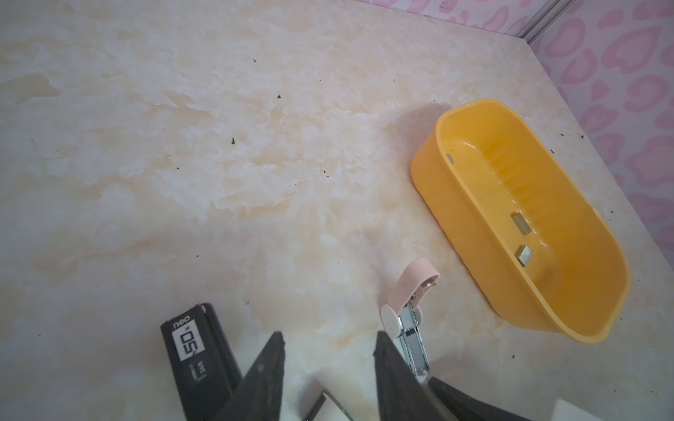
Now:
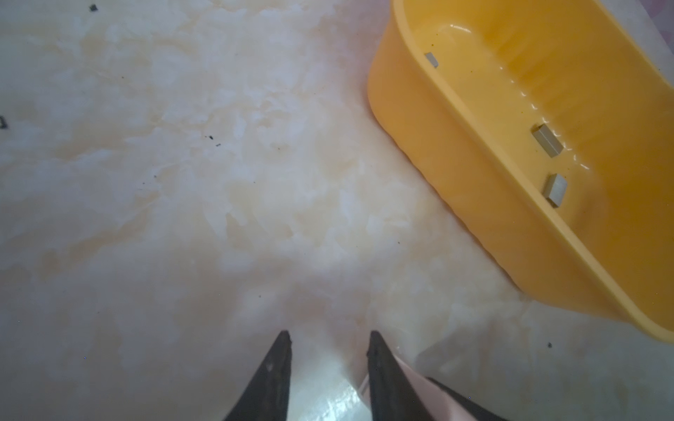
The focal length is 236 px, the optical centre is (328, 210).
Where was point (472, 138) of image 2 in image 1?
[468, 201]
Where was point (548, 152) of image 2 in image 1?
[521, 231]
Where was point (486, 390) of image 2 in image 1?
[466, 369]
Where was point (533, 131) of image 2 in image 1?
[512, 215]
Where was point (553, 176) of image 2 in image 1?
[523, 246]
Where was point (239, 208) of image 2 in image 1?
[334, 212]
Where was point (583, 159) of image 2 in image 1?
[545, 241]
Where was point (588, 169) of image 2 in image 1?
[548, 249]
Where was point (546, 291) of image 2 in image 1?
[509, 307]
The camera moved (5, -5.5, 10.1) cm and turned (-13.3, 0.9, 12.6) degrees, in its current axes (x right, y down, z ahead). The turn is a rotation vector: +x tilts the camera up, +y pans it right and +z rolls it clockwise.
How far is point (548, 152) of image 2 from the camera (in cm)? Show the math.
Match in image 1: (521, 231)
Lens distortion: small
Without the rotation = (521, 231) rotated by (13.3, -0.9, -12.6) degrees = (514, 133)
Parallax in x = 514 - 548 = -34 px
Pixels from centre = 514 - 328 = 186 px
Depth = (focal length · move right - pixels from centre · move ahead) / parallax = (236 · 5 - 186 · 10.1) / (-34) = (1180 - 1878.6) / (-34) = -698.6 / (-34) = 20.5 cm
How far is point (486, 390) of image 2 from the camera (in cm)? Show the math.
Match in image 1: (466, 369)
Lens distortion: small, but non-square pixels can throw off triangulation
Depth ≈ 15.5 cm
